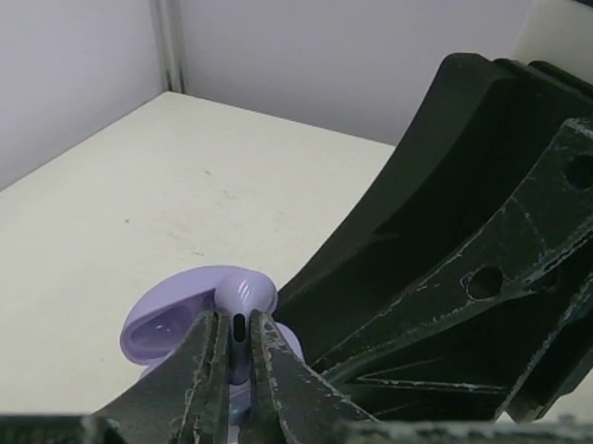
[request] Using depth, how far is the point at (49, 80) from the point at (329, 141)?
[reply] Roughly 369 mm in a straight line.
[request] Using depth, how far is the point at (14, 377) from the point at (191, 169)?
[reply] Roughly 334 mm in a straight line.
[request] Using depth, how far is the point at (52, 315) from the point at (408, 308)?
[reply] Roughly 418 mm in a straight line.
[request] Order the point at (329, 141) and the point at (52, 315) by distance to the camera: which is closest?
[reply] The point at (52, 315) is closer to the camera.
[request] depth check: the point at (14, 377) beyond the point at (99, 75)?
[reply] No
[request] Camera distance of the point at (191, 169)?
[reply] Roughly 671 mm.
